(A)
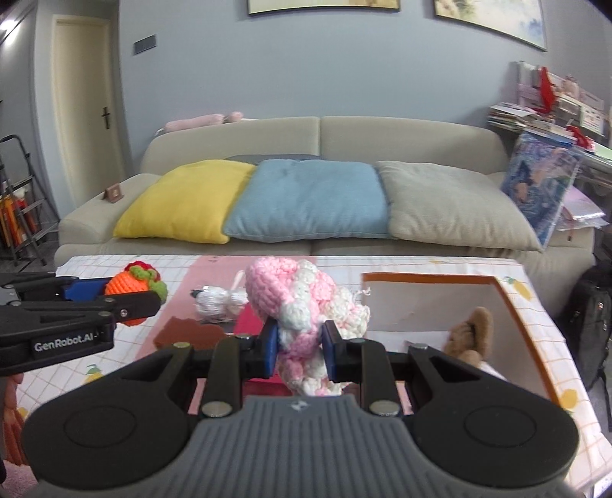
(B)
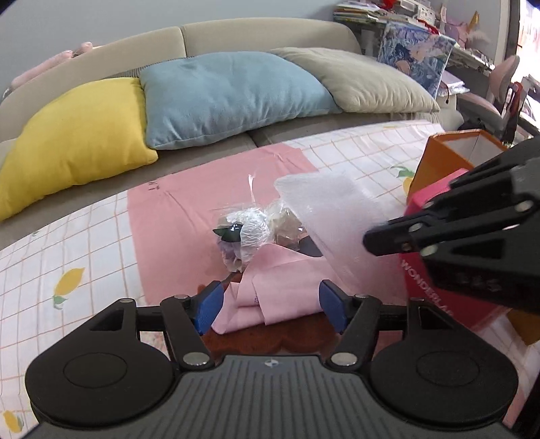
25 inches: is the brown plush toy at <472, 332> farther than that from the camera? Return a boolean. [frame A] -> False
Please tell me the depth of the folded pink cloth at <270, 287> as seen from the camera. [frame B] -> 7.7 inches.
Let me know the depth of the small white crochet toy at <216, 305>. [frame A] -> 18.2 inches.
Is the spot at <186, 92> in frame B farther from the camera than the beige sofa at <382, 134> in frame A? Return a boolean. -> False
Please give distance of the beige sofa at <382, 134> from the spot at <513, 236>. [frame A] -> 32.6 inches.
